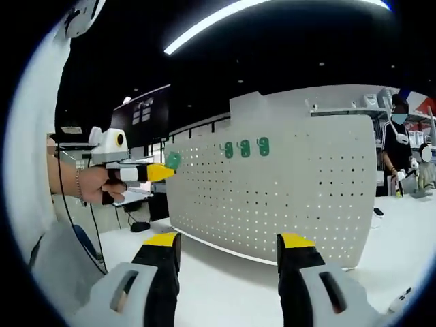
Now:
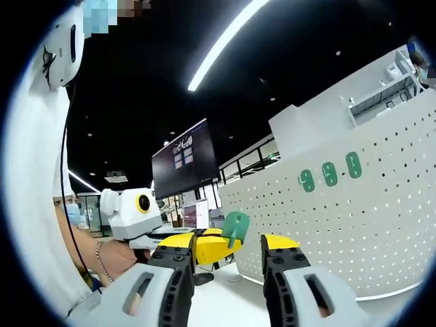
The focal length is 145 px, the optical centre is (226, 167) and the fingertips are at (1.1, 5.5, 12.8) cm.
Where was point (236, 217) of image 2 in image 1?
[174, 156]
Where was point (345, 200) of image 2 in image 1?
[253, 170]
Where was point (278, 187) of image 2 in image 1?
[207, 151]
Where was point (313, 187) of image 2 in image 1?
[232, 155]
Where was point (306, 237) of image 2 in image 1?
[222, 193]
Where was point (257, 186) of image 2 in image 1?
[193, 148]
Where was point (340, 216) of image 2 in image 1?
[247, 182]
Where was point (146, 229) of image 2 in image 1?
[117, 158]
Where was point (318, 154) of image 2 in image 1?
[239, 131]
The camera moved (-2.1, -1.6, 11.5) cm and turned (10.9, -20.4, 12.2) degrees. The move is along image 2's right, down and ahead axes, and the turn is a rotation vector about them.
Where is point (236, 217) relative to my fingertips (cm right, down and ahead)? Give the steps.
In image 1: (174, 156)
Lens distortion: too large to triangulate
Depth ≈ 16.0 cm
Right of the camera ≈ 1.2 cm
Down from the camera ≈ 5.8 cm
From the fingertips = (right, down, depth) − fingertips = (1.2, 5.8, 16.0) − (1.1, 5.5, 12.8) = (0.1, 0.3, 3.2) cm
Between the fingers? no
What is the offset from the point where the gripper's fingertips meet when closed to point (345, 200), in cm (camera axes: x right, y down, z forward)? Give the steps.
In image 1: (253, 170)
Lens distortion: too large to triangulate
Depth ≈ 18.7 cm
Right of the camera ≈ 21.3 cm
Down from the camera ≈ 5.9 cm
From the fingertips = (right, down, depth) − fingertips = (21.3, 5.9, 18.7) − (1.1, 5.5, 12.8) = (20.2, 0.4, 5.9) cm
Between the fingers? no
